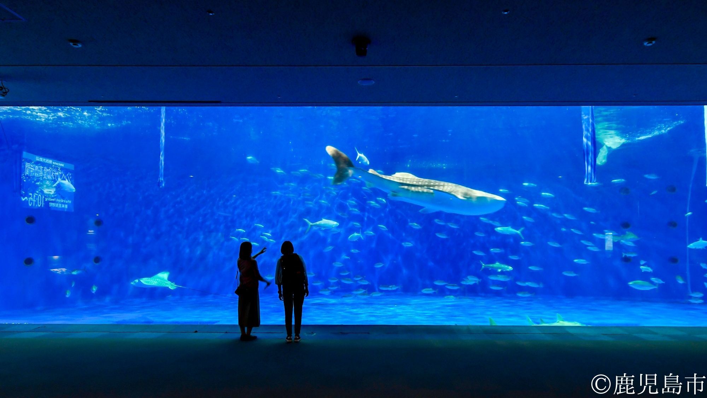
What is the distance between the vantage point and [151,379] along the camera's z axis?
2.84m

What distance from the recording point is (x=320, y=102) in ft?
17.5

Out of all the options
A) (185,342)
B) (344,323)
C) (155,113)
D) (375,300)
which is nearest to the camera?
(185,342)

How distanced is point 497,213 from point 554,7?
19.1 m

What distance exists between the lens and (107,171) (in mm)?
18719

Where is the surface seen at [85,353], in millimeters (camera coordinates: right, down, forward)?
(-2506, 1442, 3570)

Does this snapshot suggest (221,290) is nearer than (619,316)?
No

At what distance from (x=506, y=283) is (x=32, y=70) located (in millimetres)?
18698

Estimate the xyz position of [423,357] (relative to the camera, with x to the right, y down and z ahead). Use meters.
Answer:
(0.62, 1.42, 3.41)

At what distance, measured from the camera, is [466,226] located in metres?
20.4

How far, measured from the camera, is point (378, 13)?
3025mm

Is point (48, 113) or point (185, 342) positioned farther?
point (48, 113)

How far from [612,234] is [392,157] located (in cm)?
1176

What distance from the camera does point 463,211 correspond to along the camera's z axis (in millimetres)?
10852

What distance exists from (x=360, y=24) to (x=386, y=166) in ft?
64.1

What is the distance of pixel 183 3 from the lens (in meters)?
2.92

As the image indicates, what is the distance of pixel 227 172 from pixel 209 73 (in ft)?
64.7

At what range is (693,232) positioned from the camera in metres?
16.9

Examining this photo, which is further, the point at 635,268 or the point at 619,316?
the point at 635,268

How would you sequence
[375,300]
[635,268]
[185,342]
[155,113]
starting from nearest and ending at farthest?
[185,342] → [375,300] → [635,268] → [155,113]

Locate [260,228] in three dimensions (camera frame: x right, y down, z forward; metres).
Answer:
(-5.29, 1.67, 21.66)

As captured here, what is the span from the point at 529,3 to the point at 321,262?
19075mm

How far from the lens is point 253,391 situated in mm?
2566
